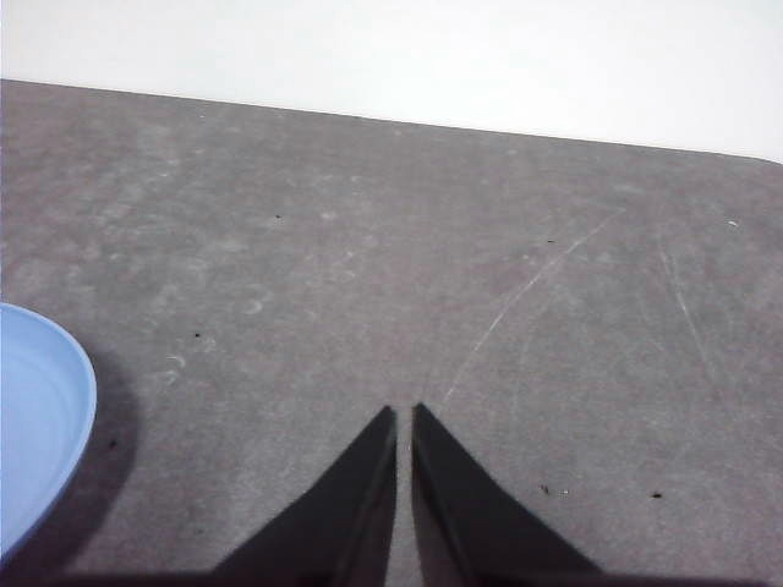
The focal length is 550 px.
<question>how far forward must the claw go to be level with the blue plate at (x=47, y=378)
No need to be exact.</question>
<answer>Around 5 in forward.</answer>
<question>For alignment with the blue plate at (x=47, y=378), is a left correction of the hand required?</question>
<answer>Yes</answer>
